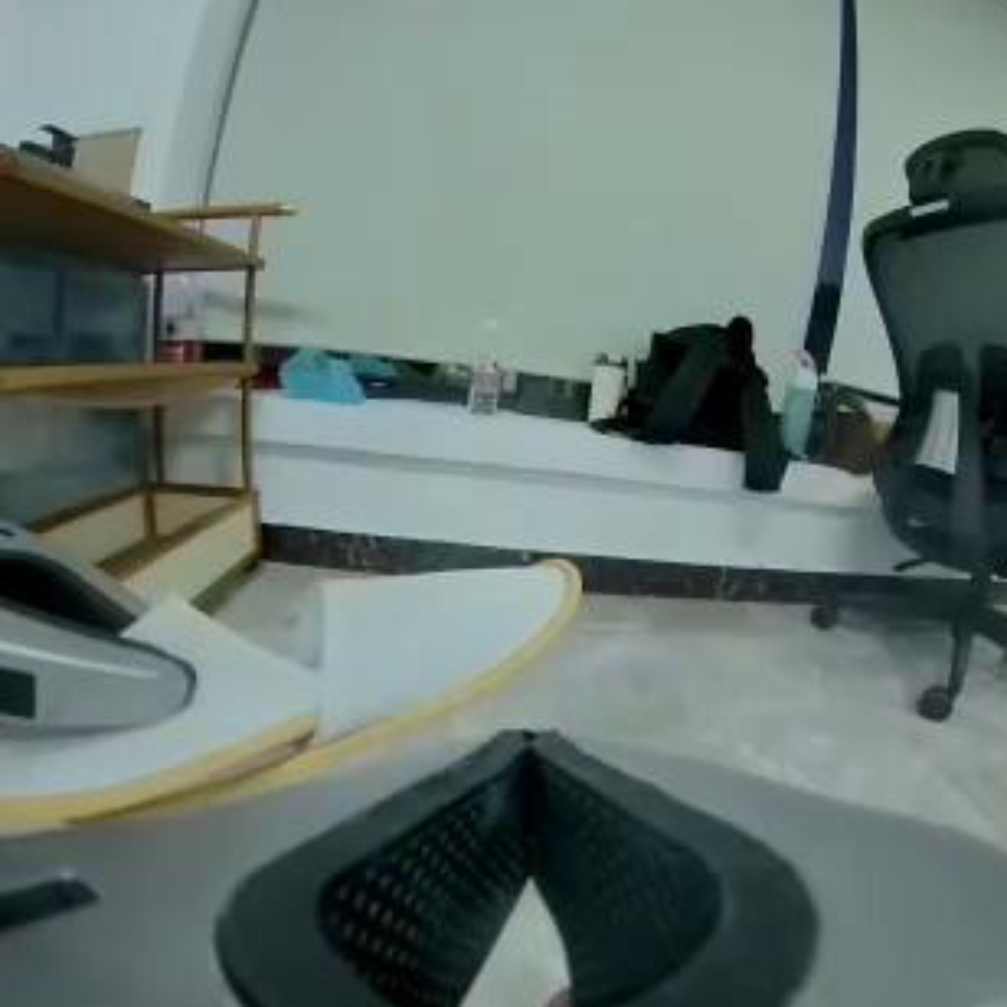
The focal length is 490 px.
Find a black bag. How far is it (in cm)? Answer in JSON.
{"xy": [701, 387], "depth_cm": 103.2}
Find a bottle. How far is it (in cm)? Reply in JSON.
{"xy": [796, 423], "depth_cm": 118.8}
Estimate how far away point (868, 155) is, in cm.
119.1
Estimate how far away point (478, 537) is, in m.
1.143
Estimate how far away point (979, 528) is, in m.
0.736
